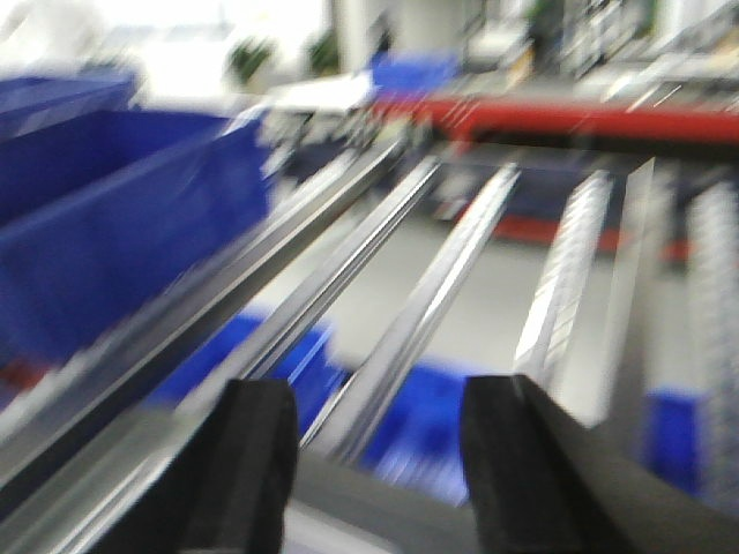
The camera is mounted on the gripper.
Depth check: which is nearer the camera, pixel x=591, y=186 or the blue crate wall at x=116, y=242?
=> The blue crate wall at x=116, y=242
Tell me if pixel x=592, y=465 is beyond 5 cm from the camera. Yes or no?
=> Yes
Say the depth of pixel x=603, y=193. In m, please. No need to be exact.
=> 1.00 m
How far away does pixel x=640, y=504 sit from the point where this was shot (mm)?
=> 73 mm
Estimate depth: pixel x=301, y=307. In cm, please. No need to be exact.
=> 75 cm
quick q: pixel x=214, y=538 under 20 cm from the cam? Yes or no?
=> Yes
